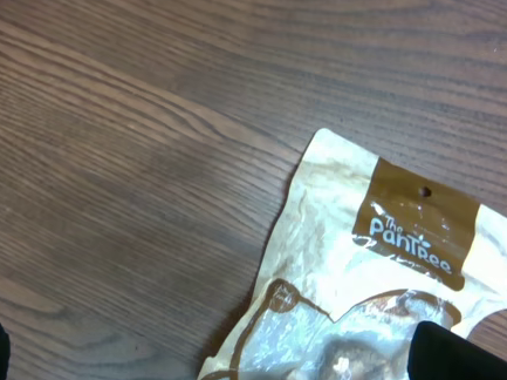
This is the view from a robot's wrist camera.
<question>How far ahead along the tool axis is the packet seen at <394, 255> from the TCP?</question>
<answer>The axial distance from the jaws to the packet seen at <394, 255> is 4.5 in.</answer>
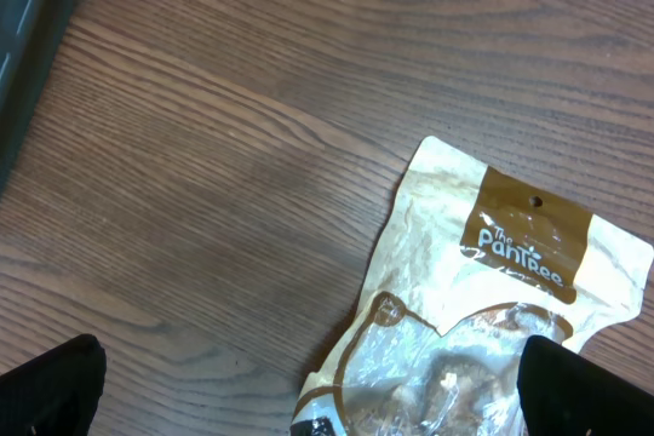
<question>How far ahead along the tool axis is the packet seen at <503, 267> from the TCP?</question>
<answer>The axial distance from the jaws to the packet seen at <503, 267> is 4.5 in.</answer>
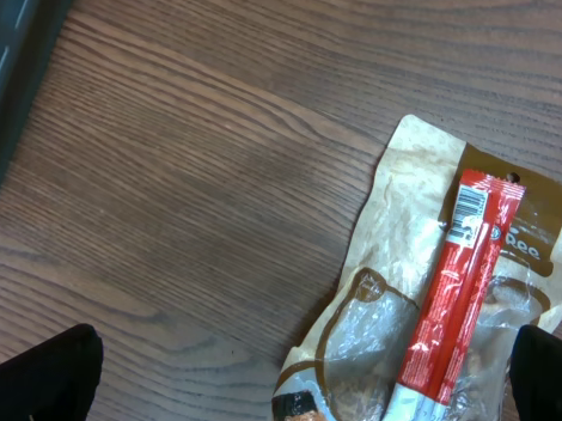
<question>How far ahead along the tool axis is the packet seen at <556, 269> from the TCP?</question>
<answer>The axial distance from the jaws to the packet seen at <556, 269> is 4.4 in.</answer>
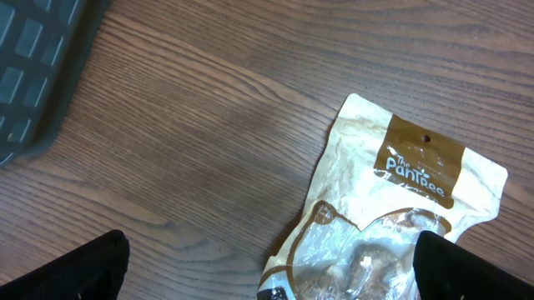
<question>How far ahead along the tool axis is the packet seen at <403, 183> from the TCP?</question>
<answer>The axial distance from the jaws to the packet seen at <403, 183> is 4.5 in.</answer>
